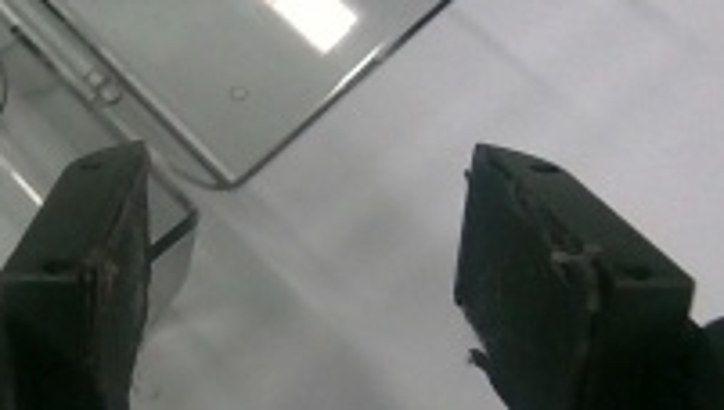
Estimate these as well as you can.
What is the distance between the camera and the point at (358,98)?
20.1 cm

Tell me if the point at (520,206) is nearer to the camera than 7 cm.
No

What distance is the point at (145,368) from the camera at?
16.1 cm

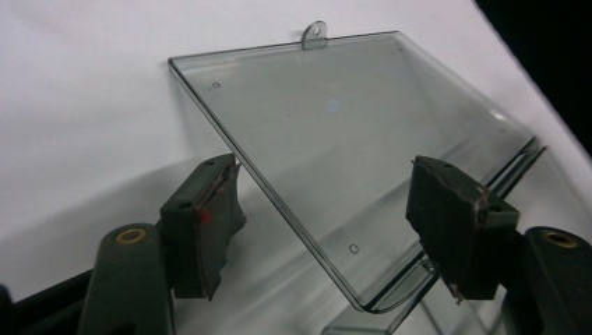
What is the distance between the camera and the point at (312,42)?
18.7 cm

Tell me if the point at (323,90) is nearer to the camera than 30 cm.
Yes

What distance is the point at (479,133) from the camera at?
24.5 cm

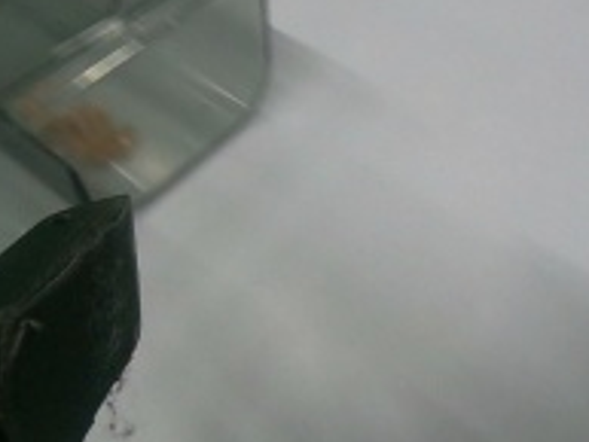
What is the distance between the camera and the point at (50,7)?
20.9 cm

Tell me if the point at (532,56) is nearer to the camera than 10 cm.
No

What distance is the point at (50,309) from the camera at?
7.3 cm

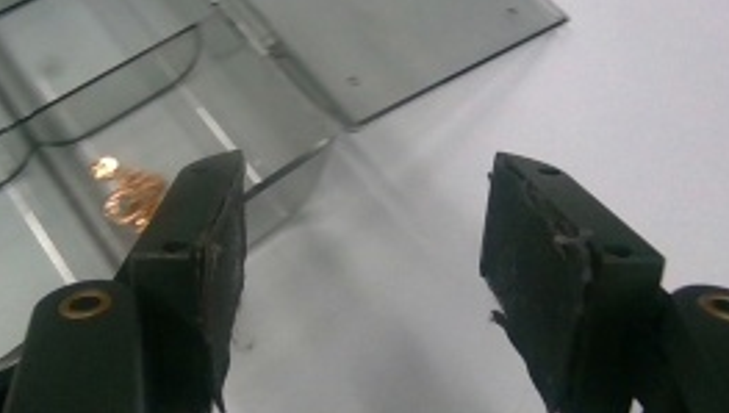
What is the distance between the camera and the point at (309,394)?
17.1 cm

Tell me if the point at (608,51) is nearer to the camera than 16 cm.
No

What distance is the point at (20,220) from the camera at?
16.9 cm

